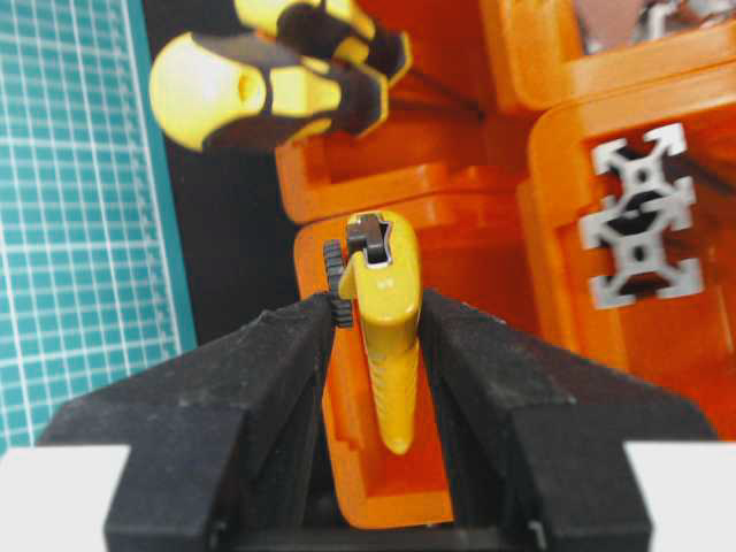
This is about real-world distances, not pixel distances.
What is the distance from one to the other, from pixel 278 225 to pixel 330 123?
201 mm

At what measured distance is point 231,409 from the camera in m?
0.086

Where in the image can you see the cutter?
[384, 327]

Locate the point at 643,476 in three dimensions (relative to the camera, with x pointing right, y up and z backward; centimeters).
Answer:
(2.8, -1.9, -7.6)

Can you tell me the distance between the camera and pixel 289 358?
0.106 meters

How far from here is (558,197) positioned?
0.627 feet

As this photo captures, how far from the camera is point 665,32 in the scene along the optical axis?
22.4cm

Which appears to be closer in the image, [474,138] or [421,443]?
[421,443]

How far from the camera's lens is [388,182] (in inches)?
9.72

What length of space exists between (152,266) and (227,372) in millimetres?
283

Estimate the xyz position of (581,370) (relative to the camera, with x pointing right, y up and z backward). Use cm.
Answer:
(2.9, -1.1, -9.9)

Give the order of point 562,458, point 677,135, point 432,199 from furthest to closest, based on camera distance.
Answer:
point 432,199 → point 677,135 → point 562,458

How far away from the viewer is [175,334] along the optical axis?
37.3cm

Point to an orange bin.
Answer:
(461,231)

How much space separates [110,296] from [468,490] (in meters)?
0.274

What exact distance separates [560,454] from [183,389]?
0.152 ft

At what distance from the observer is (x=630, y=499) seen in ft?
0.230

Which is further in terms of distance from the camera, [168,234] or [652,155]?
[168,234]

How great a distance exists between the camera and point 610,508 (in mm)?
68
